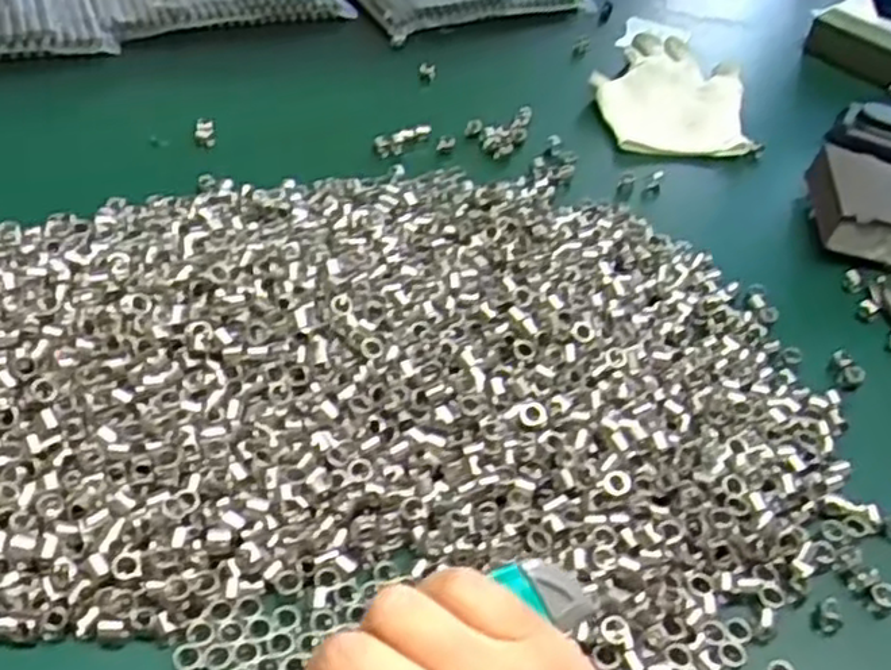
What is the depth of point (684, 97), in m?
0.657
